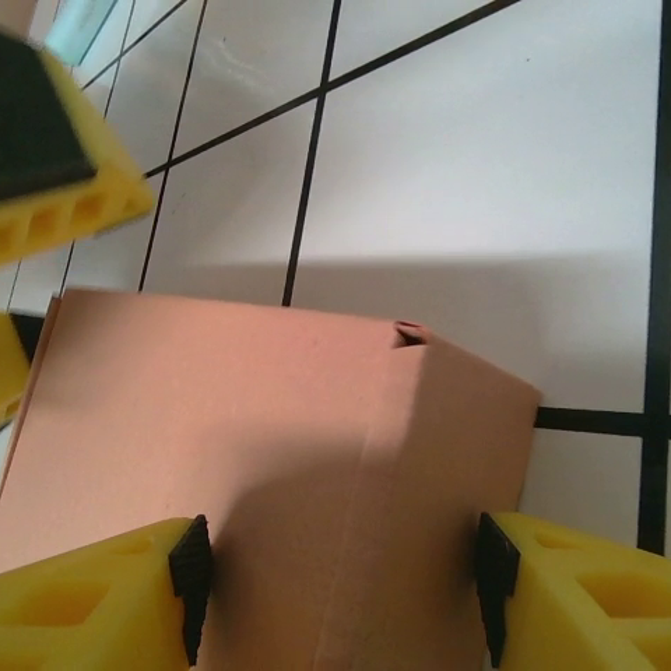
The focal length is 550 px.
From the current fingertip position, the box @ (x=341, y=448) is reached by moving 0.0 centimetres to the left, 2.1 centimetres up and 0.0 centimetres back.
